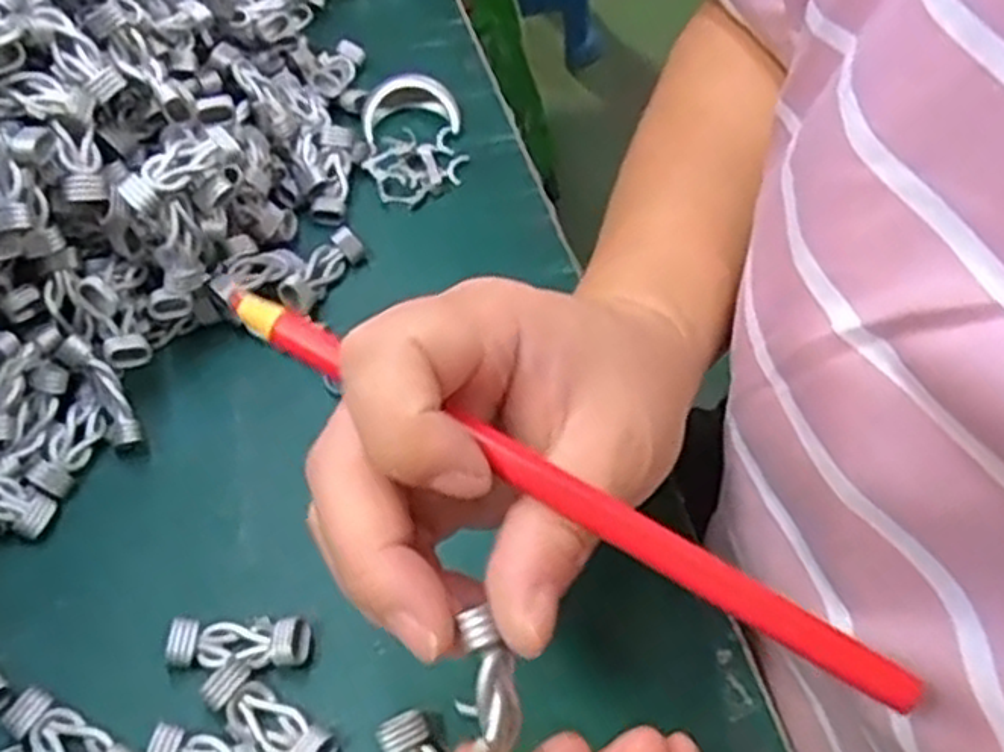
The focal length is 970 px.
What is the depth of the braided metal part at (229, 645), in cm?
30.7
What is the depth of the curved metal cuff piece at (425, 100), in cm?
44.9
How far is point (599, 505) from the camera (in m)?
0.210
